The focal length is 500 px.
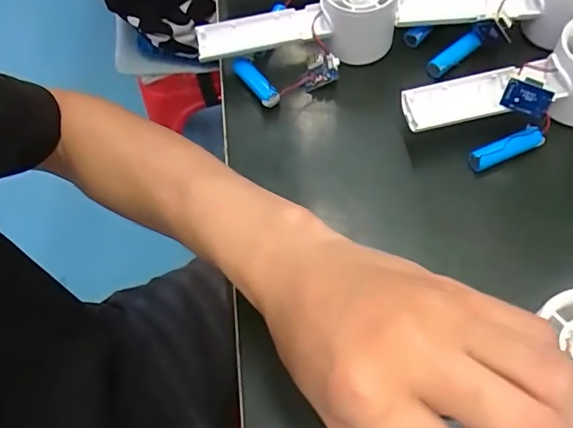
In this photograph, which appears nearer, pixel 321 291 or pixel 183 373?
pixel 321 291

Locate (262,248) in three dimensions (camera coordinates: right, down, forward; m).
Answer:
(-0.011, 0.016, 0.227)

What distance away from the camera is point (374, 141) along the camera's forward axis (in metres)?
0.392

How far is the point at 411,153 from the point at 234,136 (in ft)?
0.476

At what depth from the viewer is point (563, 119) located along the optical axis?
0.357 meters

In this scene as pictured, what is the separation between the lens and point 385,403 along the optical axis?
15.1 cm

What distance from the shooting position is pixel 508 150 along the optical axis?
1.117 feet

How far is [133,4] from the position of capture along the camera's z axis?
767mm

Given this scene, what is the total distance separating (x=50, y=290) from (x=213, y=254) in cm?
17.4

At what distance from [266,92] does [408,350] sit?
0.900ft

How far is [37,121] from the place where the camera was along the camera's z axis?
32.3 cm

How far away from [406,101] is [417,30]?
0.082 meters

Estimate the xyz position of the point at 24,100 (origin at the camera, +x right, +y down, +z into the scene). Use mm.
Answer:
(-171, -74, 326)

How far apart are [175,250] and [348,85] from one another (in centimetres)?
27.9

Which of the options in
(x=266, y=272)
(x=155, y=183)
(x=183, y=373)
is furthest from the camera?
(x=183, y=373)

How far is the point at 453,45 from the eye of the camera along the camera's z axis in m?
0.393

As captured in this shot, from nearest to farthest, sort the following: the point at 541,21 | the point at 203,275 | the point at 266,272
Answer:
the point at 266,272 → the point at 541,21 → the point at 203,275

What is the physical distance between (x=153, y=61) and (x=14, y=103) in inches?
22.66

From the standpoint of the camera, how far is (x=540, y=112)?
32.6 cm

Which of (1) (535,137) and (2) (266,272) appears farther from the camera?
(1) (535,137)

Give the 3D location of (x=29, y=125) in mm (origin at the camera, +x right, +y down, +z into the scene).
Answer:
(-164, -57, 318)

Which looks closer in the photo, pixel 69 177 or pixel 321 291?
pixel 321 291

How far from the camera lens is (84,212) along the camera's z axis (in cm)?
55.6
